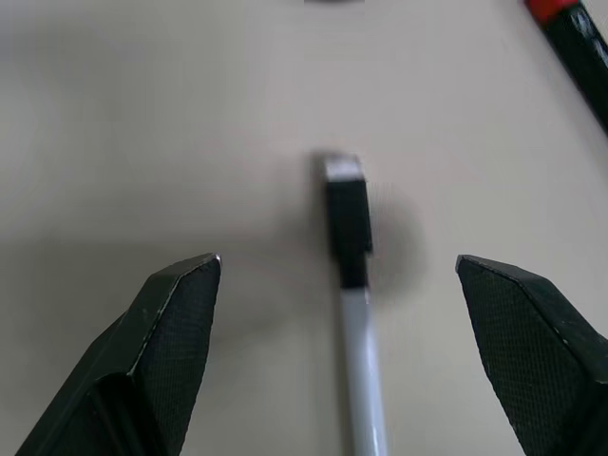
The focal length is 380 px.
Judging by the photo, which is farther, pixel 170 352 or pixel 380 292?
pixel 380 292

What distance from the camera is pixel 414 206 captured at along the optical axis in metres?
0.125

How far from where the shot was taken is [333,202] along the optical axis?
0.395 feet

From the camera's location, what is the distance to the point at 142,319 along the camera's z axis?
2.59 inches

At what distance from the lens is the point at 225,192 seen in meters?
0.122

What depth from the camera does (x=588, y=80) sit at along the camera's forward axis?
5.39 inches

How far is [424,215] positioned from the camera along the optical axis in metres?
0.125

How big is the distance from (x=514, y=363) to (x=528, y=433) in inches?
0.51

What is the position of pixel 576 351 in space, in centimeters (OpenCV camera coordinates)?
(4.4, 2.0, 6.1)

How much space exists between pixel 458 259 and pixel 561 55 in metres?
0.100

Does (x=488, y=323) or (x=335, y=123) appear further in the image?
(x=335, y=123)

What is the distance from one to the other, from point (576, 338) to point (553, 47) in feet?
0.422

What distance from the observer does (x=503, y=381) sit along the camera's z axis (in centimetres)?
8.1

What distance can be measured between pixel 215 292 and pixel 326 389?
49 mm

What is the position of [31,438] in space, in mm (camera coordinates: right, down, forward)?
(-38, 29, 51)

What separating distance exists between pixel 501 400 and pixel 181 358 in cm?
6.9

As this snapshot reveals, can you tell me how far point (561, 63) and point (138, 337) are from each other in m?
0.170

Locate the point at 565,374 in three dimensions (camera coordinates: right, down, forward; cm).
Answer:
(4.3, 2.4, 6.2)

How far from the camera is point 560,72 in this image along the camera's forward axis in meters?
0.141

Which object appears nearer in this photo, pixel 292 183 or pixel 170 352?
pixel 170 352

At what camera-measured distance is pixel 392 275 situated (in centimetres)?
12.1
